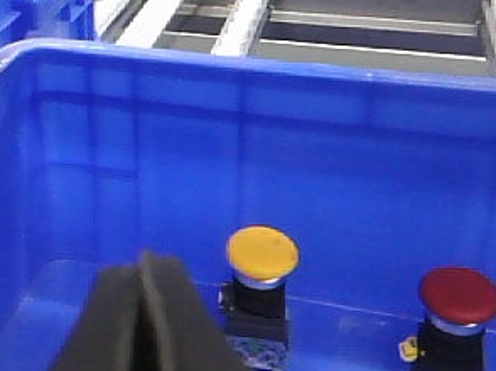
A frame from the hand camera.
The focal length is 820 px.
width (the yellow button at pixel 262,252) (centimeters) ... 4
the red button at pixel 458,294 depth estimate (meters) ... 0.40
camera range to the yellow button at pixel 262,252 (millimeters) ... 434
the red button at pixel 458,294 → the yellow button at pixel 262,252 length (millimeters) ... 96
